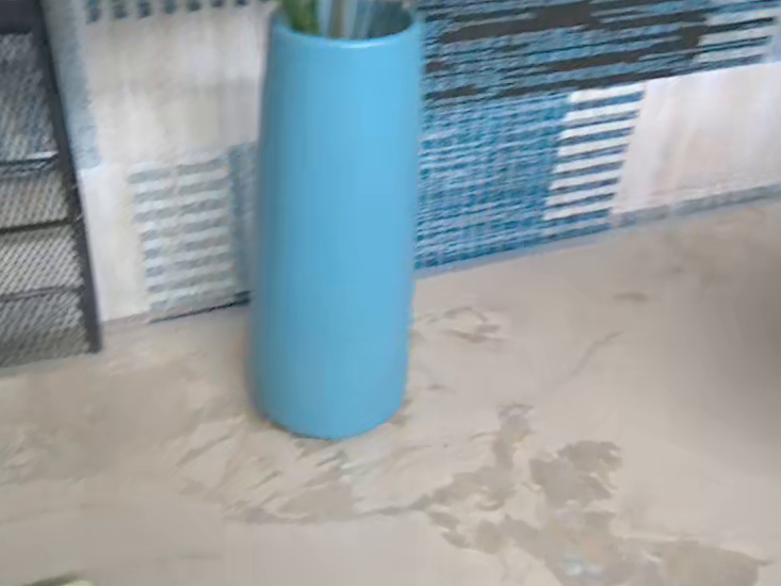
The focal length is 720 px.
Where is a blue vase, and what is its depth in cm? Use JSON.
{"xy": [341, 97], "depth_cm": 31.1}
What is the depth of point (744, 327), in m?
0.508
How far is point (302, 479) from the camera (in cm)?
41.1
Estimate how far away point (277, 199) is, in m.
0.350
